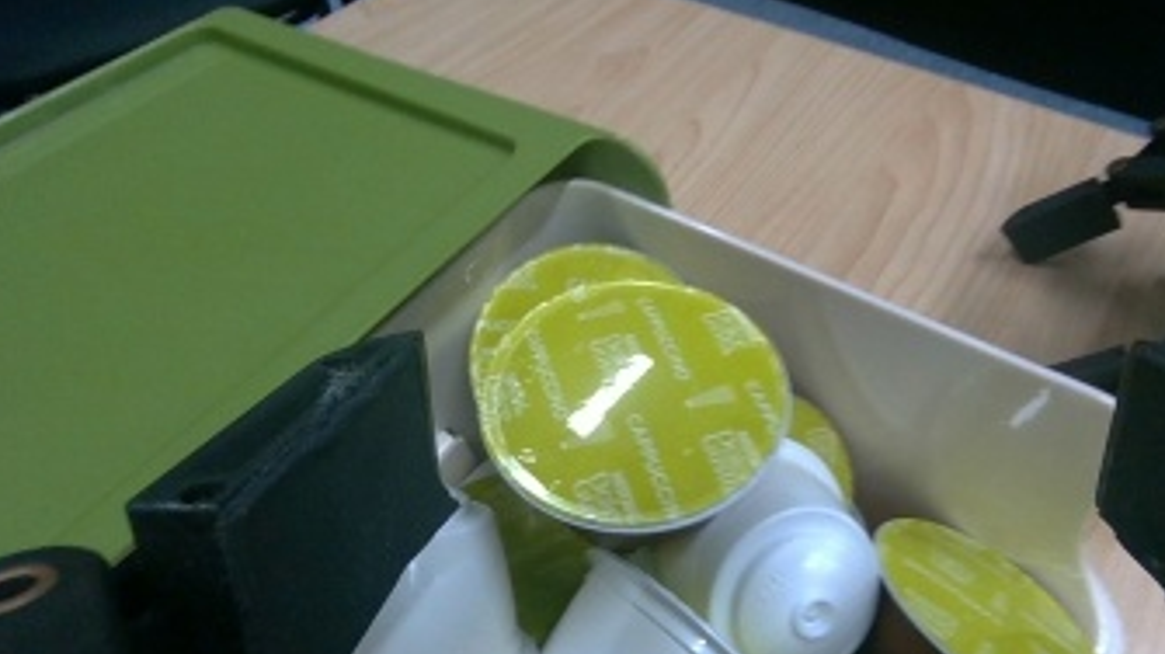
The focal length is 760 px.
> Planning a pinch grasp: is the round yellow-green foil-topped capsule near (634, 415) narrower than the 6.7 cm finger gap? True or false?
True.
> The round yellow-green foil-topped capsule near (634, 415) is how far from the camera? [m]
0.124
